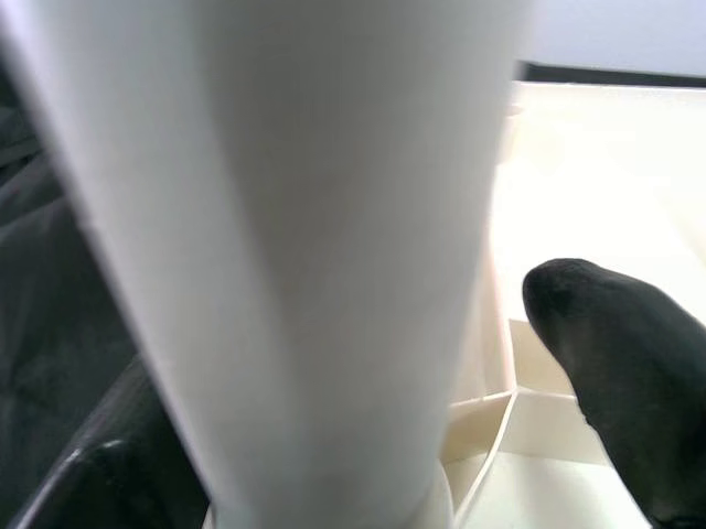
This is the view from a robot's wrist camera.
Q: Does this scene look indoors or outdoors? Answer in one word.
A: Indoors
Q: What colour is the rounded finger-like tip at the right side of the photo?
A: The rounded tip is black.
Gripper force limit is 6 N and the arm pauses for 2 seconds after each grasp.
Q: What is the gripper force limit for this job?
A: 6 N
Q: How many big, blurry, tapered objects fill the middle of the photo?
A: There is one big tapered object in the middle.
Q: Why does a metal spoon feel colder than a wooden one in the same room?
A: Metal conducts heat away from your hand faster than wood does.
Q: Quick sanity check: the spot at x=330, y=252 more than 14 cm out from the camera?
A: Nope.
